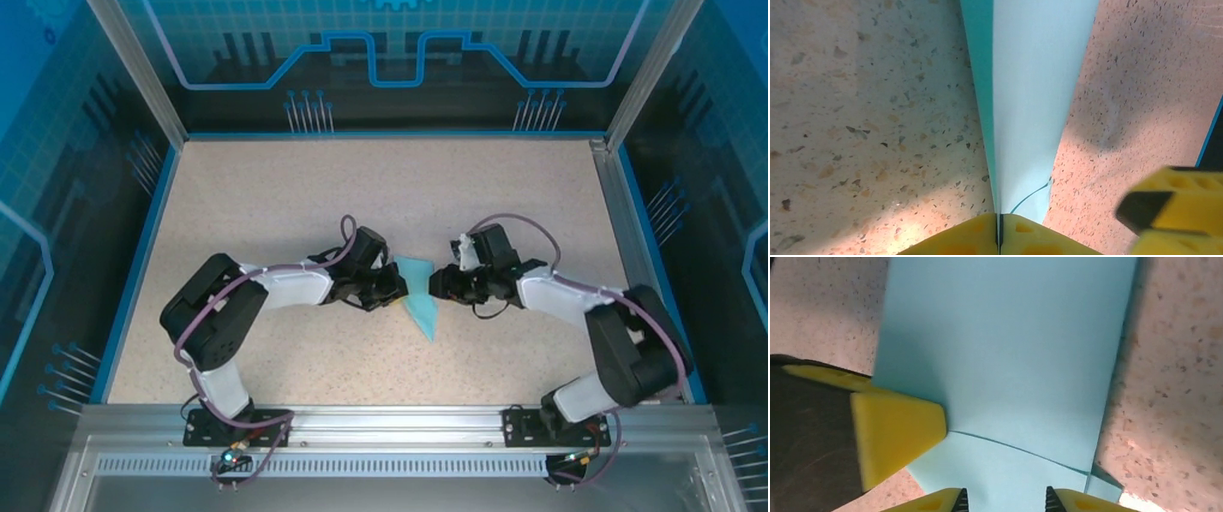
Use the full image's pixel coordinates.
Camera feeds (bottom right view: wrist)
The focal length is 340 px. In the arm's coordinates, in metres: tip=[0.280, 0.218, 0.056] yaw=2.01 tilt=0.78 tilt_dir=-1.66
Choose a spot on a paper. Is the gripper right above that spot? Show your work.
Paper: pixel (1010, 316)
Spot straight below the gripper: (1081, 463)
Offset right in the image ≈ -0.029 m
Offset up in the image ≈ 0.056 m
Image right, in the arm's axes = (cos(yaw), sin(yaw)) = (cos(2.01), sin(2.01)) = (-0.425, 0.905)
Image up, in the arm's axes = (-sin(yaw), cos(yaw)) = (-0.905, -0.425)
Move = offset right × image right + offset up × image up = -0.029 × (-0.425, 0.905) + 0.056 × (-0.905, -0.425) = (-0.038, -0.050) m
Goal = tip + move = (0.280, 0.218) + (-0.038, -0.050) = (0.242, 0.168) m
Distance to move = √((-0.038)² + (-0.050)²) = 0.063 m
Lined up (within 0.02 m)? 0.063 ≥ 0.02, so no
